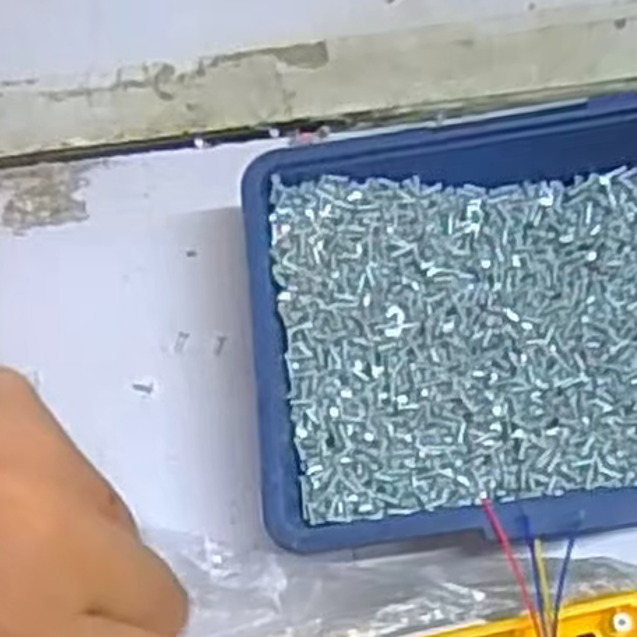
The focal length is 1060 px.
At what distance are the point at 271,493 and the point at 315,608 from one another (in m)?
0.03

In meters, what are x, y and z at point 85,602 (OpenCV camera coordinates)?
(-0.049, 0.060, 0.218)

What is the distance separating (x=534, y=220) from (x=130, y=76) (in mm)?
154

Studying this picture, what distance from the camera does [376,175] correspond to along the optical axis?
12.70 inches

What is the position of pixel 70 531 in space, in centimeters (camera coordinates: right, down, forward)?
(-5.2, 4.5, 22.1)

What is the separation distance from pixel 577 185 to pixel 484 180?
0.03 meters

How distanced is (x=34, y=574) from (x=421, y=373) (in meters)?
0.14

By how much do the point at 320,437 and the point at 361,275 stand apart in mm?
50

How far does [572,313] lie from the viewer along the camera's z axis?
313 mm

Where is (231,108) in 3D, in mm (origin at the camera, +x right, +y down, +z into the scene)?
(-29, -71, 380)

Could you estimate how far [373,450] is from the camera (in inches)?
11.79

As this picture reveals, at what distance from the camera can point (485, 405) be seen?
305mm

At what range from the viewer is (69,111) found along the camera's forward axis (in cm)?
38.2

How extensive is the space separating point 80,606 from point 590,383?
161 mm

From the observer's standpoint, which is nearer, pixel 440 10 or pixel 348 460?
pixel 348 460

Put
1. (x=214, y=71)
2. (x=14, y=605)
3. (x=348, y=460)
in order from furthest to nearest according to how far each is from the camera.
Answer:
(x=214, y=71) > (x=348, y=460) > (x=14, y=605)

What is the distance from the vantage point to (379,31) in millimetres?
391

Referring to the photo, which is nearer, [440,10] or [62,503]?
[62,503]

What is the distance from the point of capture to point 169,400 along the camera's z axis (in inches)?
13.45

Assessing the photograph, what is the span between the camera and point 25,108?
382 mm

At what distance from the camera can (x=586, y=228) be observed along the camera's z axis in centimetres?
31.8

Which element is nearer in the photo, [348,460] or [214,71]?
[348,460]

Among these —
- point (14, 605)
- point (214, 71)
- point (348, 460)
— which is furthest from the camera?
point (214, 71)
